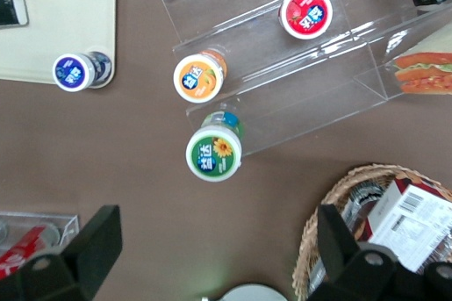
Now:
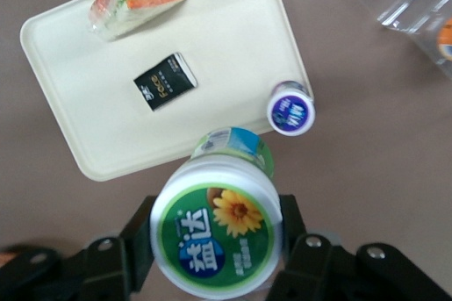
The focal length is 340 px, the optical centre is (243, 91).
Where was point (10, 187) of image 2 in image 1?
out of view
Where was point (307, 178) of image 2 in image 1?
[90, 138]
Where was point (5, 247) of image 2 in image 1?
out of view
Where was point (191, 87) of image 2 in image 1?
[17, 23]
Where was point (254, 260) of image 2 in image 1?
moved
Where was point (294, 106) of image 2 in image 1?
[75, 68]
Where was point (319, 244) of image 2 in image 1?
on the gripper
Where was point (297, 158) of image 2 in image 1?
[87, 118]
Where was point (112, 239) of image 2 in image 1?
on the gripper
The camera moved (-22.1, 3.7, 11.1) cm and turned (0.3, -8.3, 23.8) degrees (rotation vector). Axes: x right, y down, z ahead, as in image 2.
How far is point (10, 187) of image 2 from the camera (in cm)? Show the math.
Match in image 1: out of view, so can't triangulate
Depth ≈ 56.3 cm
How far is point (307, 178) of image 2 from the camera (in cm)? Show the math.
Match in image 1: (90, 138)
Lens distortion: small
Without the rotation = (90, 138) rotated by (-0.3, 8.3, -23.8) degrees = (175, 183)
Disparity in x = 175 - 307 = -132 px
Pixels from centre = 175 - 243 = -68 px
Depth = (focal length × move right - pixels from centre × move ahead) / disparity = (340 × (-22.1) - (-68) × 11.1) / (-132) = (-7514 - (-754.8)) / (-132) = -6759.2 / (-132) = 51.2 cm
